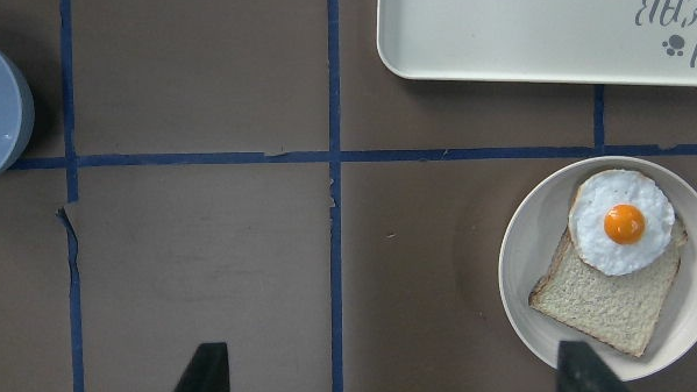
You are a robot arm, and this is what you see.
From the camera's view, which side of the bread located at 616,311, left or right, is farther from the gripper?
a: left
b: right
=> b
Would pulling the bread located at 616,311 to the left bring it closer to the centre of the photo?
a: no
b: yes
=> b
